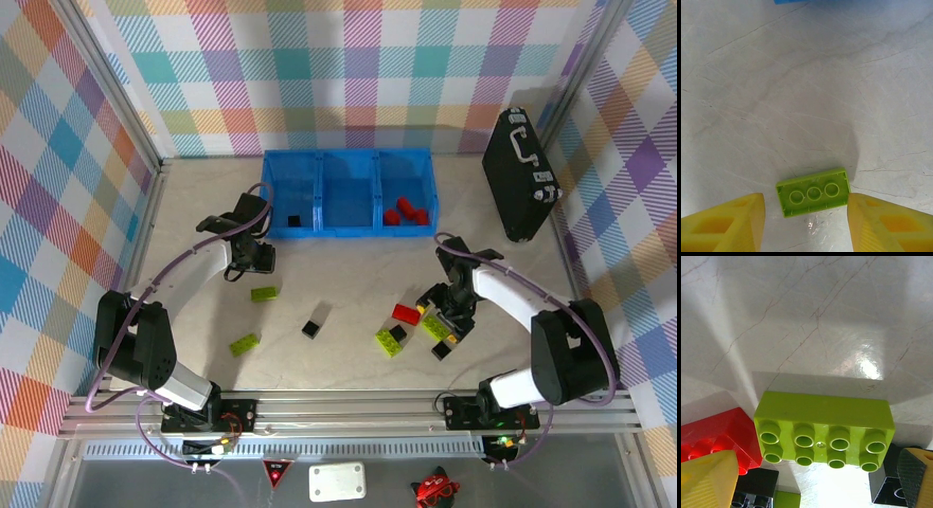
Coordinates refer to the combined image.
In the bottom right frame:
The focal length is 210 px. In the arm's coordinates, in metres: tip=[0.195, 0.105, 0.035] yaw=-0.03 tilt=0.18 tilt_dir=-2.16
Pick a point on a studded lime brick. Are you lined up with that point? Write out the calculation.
Studded lime brick: at (825, 432)
Spot straight below the gripper: (819, 445)
Offset right in the image ≈ 0.003 m
Offset up in the image ≈ 0.009 m
Image right, in the arm's axes = (cos(yaw), sin(yaw)) = (cos(-0.03), sin(-0.03)) = (1.000, -0.030)
Image up, in the arm's axes = (-sin(yaw), cos(yaw)) = (0.030, 1.000)
Move = offset right × image right + offset up × image up = 0.003 × (1.000, -0.030) + 0.009 × (0.030, 1.000) = (0.003, 0.009) m
New position = tip + move = (0.195, 0.105) + (0.003, 0.009) = (0.198, 0.114) m
Length of the move = √(0.003² + 0.009²) = 0.009 m
Lined up (within 0.02 m)? 0.009 < 0.02, so yes
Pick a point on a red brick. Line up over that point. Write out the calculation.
Red brick: at (702, 445)
Spot straight below the gripper: (819, 445)
Offset right in the image ≈ -0.062 m
Offset up in the image ≈ -0.006 m
Image right, in the arm's axes = (cos(yaw), sin(yaw)) = (cos(-0.03), sin(-0.03)) = (1.000, -0.030)
Image up, in the arm's axes = (-sin(yaw), cos(yaw)) = (0.030, 1.000)
Move = offset right × image right + offset up × image up = -0.062 × (1.000, -0.030) + (-0.006) × (0.030, 1.000) = (-0.062, -0.004) m
New position = tip + move = (0.195, 0.105) + (-0.062, -0.004) = (0.133, 0.101) m
Length of the move = √((-0.062)² + (-0.004)²) = 0.062 m
Lined up before moving (within 0.02 m)? 0.062 ≥ 0.02, so no
